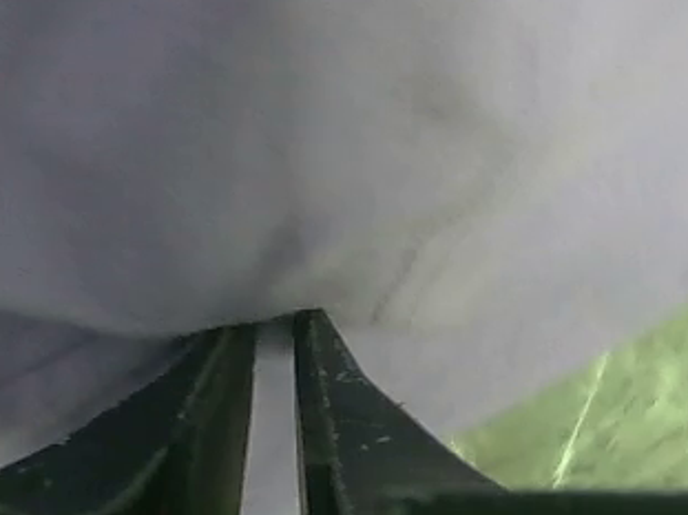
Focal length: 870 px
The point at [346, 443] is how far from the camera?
The point at [346, 443] sits about 8.7 centimetres away.
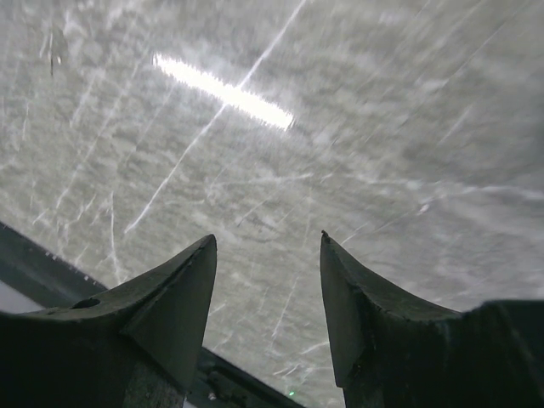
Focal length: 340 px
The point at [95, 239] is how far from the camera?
The point at [95, 239] sits about 38.4 centimetres away.
